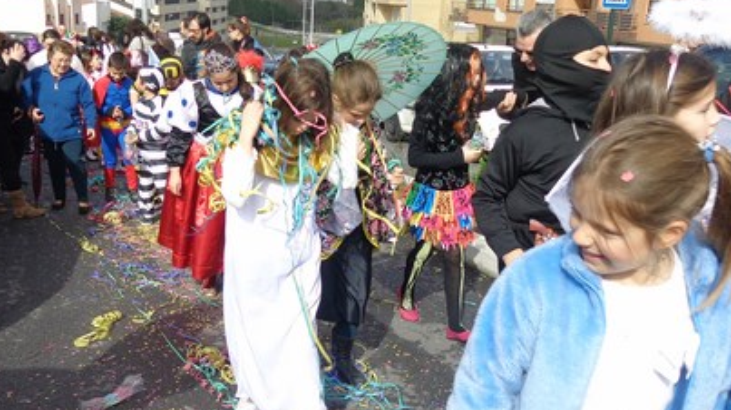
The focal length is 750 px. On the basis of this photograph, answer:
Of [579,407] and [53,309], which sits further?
[53,309]

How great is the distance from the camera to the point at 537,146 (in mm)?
3004

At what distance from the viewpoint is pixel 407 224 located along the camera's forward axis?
4901 mm

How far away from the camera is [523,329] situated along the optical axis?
1.74 m

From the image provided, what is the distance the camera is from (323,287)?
3.85 meters

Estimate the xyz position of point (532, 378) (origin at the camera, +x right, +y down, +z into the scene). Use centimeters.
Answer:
(39, 40, 175)

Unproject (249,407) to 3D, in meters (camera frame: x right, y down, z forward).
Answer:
(-0.53, 0.93, 3.43)

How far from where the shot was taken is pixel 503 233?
3035mm

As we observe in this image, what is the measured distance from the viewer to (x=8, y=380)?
12.9 ft

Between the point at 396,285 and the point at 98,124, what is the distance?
431 cm

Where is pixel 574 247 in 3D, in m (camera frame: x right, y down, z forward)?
(0.49, 0.10, 1.78)

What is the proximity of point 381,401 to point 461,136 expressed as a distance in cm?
164

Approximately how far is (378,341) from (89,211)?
388cm

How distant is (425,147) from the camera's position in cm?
456

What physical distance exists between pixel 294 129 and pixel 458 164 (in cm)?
158

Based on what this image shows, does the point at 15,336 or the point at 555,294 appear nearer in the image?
the point at 555,294

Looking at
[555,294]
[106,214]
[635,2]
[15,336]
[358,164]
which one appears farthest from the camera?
[635,2]

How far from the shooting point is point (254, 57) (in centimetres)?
1011

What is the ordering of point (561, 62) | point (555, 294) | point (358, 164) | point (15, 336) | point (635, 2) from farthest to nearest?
point (635, 2), point (15, 336), point (358, 164), point (561, 62), point (555, 294)

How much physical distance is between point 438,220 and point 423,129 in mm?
554

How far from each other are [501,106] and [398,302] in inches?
71.5

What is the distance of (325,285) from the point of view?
384 centimetres

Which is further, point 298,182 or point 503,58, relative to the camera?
point 503,58
